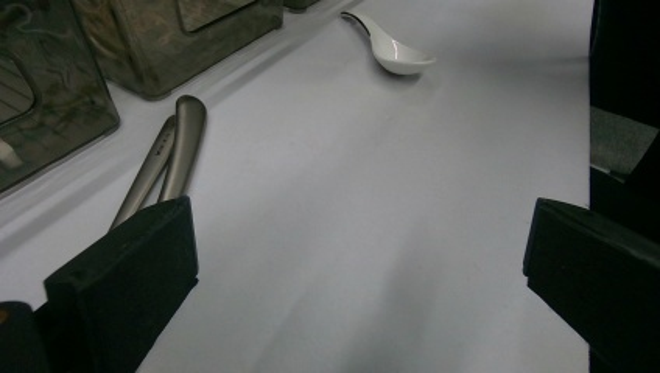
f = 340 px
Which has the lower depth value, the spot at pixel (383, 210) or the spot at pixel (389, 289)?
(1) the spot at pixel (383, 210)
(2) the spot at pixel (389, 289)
(2)
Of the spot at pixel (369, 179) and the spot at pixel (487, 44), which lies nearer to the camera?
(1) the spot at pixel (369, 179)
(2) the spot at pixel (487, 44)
(1)
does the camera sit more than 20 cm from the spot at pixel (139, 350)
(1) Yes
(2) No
(2)
